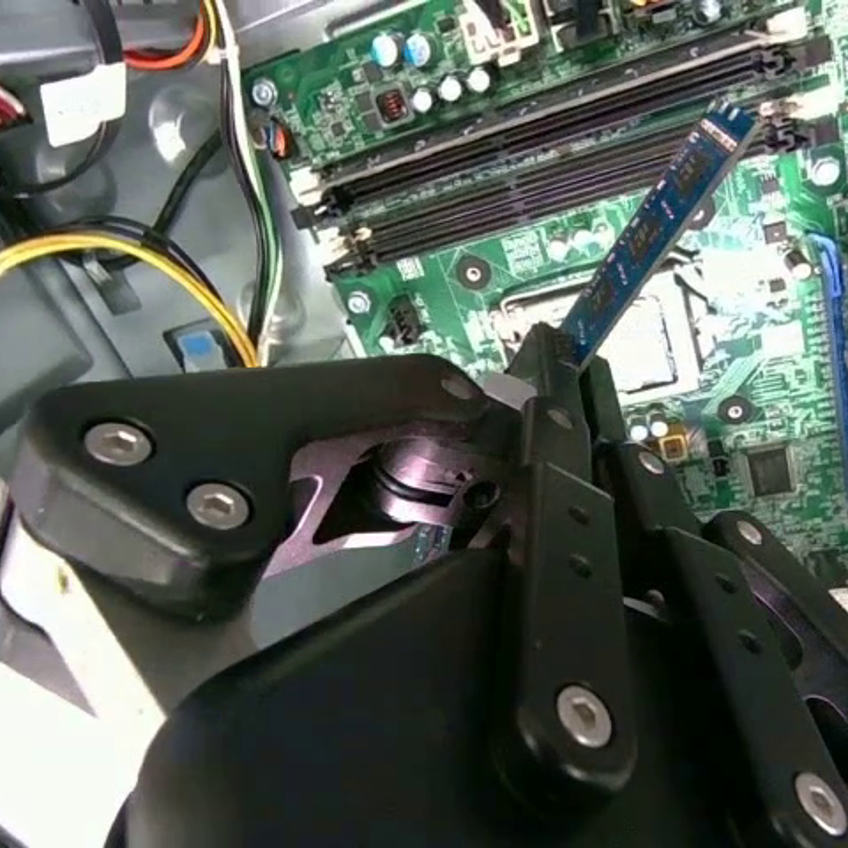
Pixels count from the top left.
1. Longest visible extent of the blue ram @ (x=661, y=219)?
6.1 cm
